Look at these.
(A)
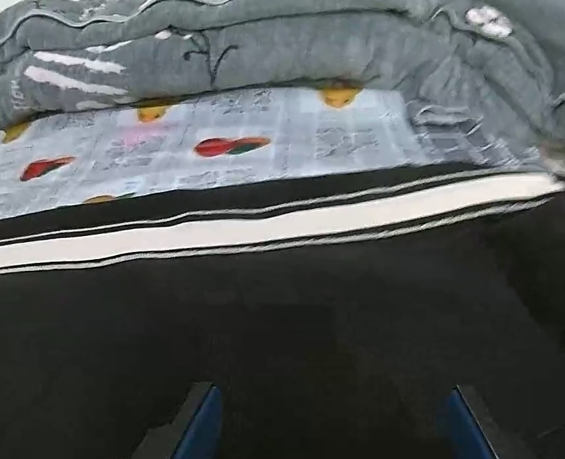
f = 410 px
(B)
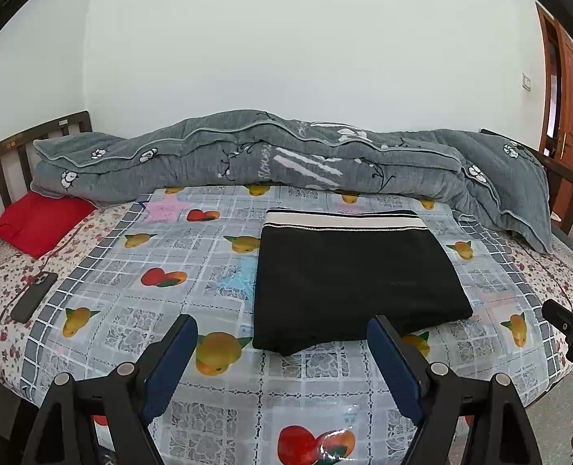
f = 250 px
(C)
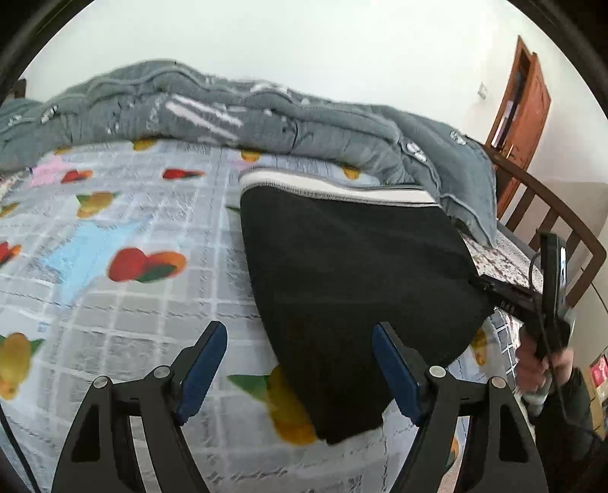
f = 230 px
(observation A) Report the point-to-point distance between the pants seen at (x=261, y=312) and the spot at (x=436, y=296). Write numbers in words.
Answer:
nine centimetres
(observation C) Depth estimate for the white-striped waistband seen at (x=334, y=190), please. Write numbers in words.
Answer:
twenty-nine centimetres
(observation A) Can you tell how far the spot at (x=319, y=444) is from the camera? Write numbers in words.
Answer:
fifteen centimetres
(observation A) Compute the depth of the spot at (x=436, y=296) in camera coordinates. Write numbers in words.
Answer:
twenty centimetres
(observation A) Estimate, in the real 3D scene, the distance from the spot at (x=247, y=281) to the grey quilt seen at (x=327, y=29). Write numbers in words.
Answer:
thirty-seven centimetres
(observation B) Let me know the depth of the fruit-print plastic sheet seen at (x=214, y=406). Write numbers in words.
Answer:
twenty-one centimetres
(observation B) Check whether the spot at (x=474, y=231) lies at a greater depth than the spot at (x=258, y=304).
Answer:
yes
